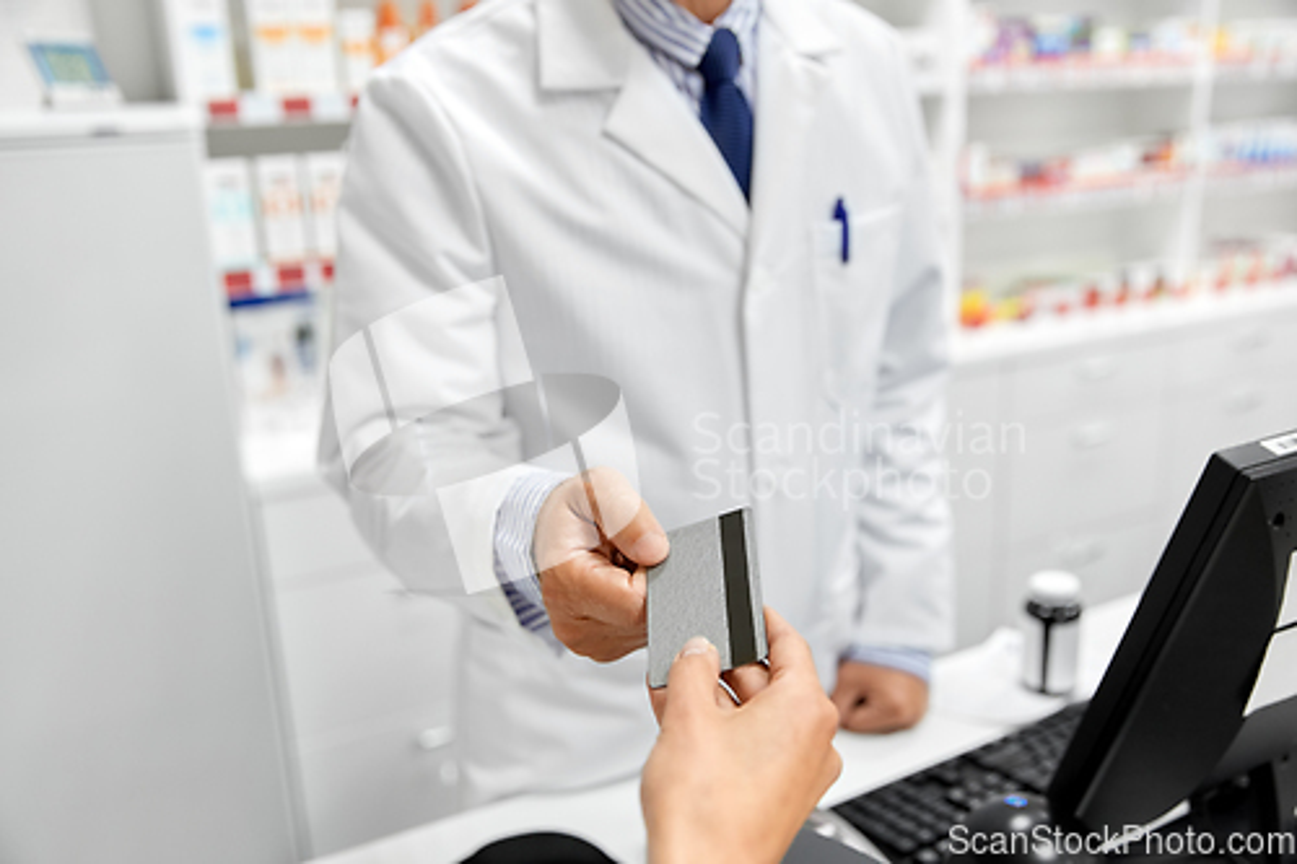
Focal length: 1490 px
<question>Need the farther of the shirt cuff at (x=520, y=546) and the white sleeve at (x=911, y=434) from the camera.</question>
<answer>The white sleeve</answer>
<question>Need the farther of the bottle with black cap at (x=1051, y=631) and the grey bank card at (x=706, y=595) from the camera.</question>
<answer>The bottle with black cap</answer>
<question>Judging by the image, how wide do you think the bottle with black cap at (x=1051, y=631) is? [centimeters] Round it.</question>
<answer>About 5 centimeters</answer>
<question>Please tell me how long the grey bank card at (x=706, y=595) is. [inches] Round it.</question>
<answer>About 4 inches</answer>
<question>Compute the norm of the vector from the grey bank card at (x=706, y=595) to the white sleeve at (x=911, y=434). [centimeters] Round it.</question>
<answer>About 58 centimeters</answer>
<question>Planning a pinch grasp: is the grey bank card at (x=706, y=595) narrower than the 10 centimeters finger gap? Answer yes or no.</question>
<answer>Yes</answer>
